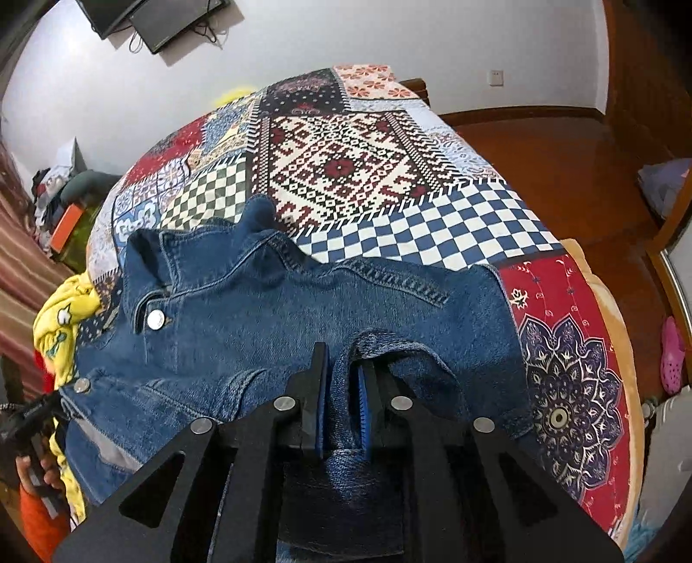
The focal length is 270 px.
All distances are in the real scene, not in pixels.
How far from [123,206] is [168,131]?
948mm

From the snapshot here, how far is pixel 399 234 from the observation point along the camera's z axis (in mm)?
214

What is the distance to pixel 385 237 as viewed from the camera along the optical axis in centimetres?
21.7

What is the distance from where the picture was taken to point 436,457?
5.5cm

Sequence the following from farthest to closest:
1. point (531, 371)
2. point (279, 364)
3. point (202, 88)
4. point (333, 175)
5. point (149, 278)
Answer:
1. point (202, 88)
2. point (333, 175)
3. point (149, 278)
4. point (279, 364)
5. point (531, 371)

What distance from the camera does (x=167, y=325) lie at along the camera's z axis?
0.595 feet

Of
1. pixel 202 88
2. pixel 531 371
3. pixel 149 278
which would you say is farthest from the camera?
pixel 202 88

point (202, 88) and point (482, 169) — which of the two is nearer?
point (482, 169)

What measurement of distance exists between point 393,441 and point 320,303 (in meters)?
0.12

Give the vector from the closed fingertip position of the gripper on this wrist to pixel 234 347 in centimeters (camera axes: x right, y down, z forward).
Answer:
(-7.0, 0.4, 3.5)

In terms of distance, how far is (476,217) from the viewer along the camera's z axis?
19.0 centimetres

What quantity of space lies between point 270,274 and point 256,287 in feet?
0.05

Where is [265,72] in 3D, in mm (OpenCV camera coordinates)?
(-318, -931, 849)

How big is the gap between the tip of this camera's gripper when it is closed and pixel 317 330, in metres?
0.04

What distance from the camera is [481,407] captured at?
0.10 metres

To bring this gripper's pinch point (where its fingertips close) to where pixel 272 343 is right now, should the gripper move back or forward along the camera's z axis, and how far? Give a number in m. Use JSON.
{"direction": "forward", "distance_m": 0.033}

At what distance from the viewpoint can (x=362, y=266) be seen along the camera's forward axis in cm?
18.0

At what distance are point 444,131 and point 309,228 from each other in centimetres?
22.8

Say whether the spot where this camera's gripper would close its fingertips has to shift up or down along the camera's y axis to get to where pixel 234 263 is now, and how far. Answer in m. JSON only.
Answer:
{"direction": "up", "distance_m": 0.054}

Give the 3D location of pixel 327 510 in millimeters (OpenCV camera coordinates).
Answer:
(-4, 89, 79)

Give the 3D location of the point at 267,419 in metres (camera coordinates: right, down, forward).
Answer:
(-0.022, 0.040, 0.071)

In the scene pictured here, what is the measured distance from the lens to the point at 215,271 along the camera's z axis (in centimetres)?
19.7

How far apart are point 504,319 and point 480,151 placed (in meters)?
1.18

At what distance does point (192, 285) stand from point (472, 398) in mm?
208

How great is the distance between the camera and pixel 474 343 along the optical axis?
11.5 cm

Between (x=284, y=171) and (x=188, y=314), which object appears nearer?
(x=188, y=314)

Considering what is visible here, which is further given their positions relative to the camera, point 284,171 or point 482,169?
point 284,171
